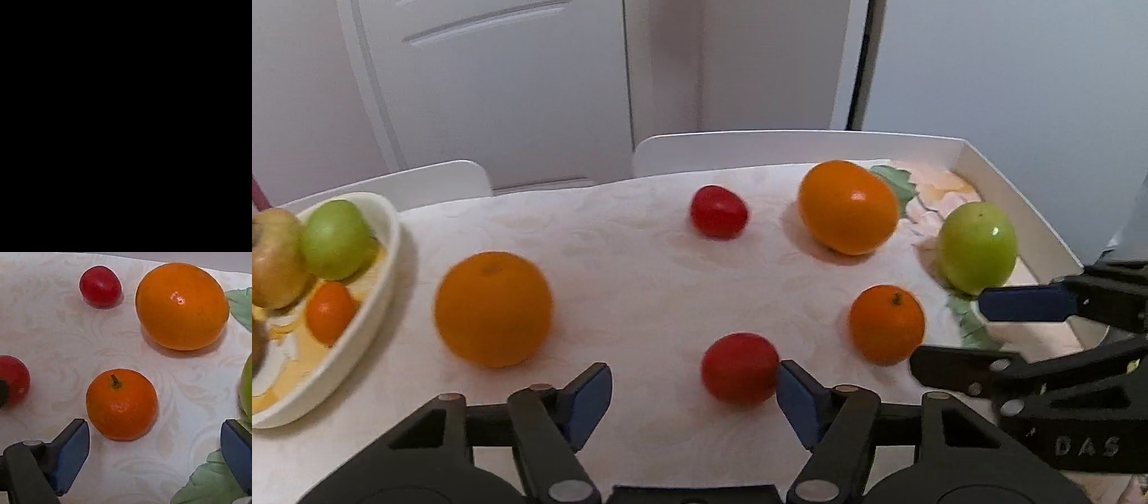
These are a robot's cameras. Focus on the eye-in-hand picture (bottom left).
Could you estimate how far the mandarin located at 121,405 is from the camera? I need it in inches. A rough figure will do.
7 inches.
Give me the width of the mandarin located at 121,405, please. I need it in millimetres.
38 millimetres.
